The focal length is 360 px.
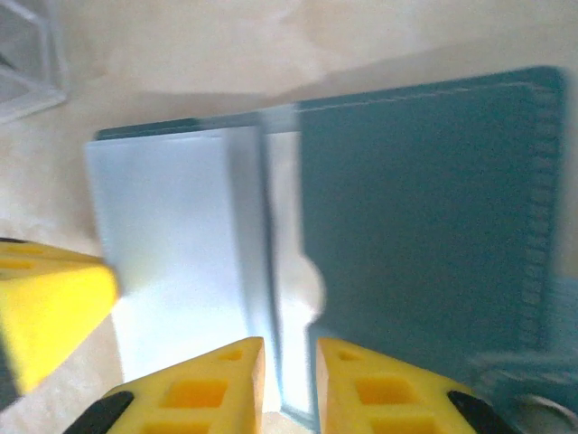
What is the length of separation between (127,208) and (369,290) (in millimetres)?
86

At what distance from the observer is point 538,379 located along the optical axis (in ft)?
0.257

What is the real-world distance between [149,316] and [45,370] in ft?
0.114

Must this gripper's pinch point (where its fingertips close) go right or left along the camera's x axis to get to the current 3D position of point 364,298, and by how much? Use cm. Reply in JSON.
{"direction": "right", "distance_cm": 1.9}

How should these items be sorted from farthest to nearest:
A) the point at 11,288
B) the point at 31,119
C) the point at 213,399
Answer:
the point at 31,119
the point at 11,288
the point at 213,399

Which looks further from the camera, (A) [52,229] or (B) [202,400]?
(A) [52,229]

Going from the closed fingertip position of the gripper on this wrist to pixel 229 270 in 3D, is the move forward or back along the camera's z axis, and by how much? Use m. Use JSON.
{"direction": "forward", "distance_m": 0.020}

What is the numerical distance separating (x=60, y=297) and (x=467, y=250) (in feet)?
0.371

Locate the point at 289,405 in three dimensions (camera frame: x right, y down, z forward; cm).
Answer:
(0.0, 6.4, 12.2)

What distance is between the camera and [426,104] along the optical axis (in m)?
0.079

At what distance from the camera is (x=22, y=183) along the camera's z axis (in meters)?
0.204

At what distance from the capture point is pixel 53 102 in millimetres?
171

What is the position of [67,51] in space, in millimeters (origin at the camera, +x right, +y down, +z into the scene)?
(-100, -76, 158)

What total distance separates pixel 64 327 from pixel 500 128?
128 mm

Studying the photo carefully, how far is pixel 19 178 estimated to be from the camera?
204mm

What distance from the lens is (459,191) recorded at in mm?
78

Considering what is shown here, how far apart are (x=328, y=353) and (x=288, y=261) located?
0.038 m

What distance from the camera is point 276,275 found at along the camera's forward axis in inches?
4.54

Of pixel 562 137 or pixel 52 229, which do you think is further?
pixel 52 229

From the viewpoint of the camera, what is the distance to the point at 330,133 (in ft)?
0.305

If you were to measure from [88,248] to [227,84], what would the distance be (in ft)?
0.391

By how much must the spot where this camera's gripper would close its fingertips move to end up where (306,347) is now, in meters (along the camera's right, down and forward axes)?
(0.005, 0.005, 0.020)

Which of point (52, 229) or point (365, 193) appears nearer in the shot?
point (365, 193)

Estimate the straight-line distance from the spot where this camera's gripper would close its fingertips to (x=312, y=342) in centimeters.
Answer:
1.8

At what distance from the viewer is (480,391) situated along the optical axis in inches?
3.30

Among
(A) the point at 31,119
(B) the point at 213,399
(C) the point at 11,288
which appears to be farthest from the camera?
(A) the point at 31,119

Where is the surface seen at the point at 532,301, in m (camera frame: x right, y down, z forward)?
(0.053, 0.017, 0.076)
